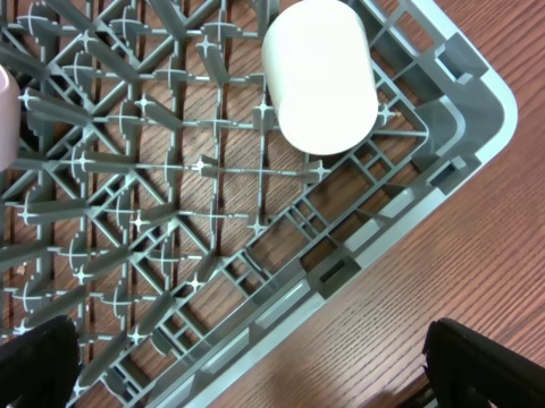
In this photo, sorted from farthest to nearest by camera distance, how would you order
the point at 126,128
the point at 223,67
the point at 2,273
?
the point at 2,273
the point at 126,128
the point at 223,67

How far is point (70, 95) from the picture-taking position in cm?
30.0

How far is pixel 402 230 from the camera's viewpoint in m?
0.225

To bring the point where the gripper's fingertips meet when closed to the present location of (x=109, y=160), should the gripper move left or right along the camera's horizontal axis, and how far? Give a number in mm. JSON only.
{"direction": "left", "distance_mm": 111}

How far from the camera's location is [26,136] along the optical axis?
303 millimetres

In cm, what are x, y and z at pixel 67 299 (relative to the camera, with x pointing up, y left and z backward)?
(-7.5, 16.1, -27.9)

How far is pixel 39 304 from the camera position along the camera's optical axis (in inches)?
11.78

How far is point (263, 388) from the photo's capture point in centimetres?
33.4

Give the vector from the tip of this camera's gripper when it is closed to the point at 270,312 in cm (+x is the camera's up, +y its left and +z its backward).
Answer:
(-3.9, -0.4, -15.7)

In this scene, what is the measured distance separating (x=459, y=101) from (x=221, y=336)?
0.241m

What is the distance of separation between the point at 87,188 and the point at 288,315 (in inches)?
8.13

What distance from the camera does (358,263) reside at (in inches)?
8.90

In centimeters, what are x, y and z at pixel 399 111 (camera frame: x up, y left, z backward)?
(7.7, -10.5, -31.1)

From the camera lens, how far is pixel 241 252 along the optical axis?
1.007 feet

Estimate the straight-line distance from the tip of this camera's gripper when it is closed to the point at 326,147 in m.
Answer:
0.154

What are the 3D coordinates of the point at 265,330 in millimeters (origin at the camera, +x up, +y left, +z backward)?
(-81, 5, -235)

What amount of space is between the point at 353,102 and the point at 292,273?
137 millimetres

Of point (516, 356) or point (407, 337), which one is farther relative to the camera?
point (407, 337)

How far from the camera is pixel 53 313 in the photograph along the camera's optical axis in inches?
10.09

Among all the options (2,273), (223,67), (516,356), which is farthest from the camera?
(2,273)

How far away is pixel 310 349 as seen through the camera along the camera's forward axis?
33.4 centimetres

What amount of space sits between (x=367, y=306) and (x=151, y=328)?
18.9 centimetres

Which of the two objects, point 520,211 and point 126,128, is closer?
point 126,128

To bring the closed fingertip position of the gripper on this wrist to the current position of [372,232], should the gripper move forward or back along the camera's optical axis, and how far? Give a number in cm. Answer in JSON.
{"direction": "forward", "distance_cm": 15.0}

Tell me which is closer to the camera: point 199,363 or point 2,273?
point 199,363

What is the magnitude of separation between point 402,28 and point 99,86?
0.248 metres

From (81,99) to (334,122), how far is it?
0.227 m
